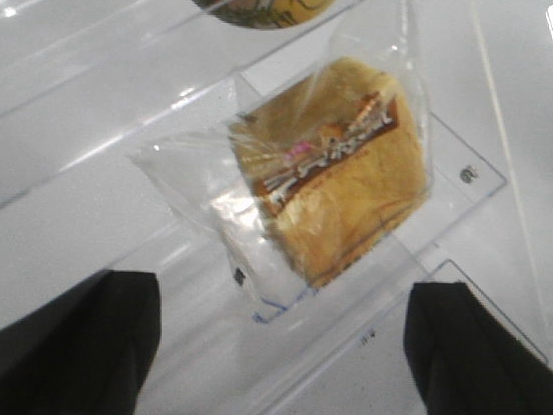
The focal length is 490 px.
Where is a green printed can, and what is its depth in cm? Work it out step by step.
Location: (266, 0)
Endpoints: (195, 5), (330, 5)
Size in the image = 330 - 195 = 135 px
True size ≈ 5.0 cm
Distance = focal length × true size / size in the image = 490 × 5.0 / 135 = 18.1 cm
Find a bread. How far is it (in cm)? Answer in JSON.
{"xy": [333, 169], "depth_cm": 18.7}
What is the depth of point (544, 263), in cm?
35.0
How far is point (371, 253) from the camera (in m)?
0.351
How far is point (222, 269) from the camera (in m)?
0.340
